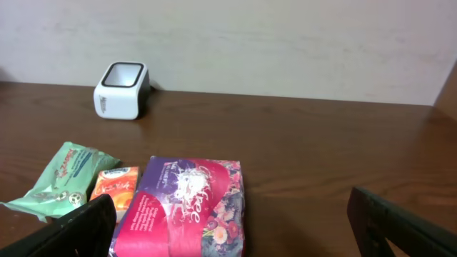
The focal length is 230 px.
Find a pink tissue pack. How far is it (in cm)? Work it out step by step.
Pixel: (185, 210)
Opposite edges: (129, 206), (244, 206)
Span in pixels = 244 - 129 = 115 px
Real span ≈ 11.4 cm
Depth = focal length × real span / span in pixels = 230 × 11.4 / 115 = 22.8 cm
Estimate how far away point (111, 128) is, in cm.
44.0
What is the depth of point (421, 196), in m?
0.33
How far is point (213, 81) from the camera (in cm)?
58.0
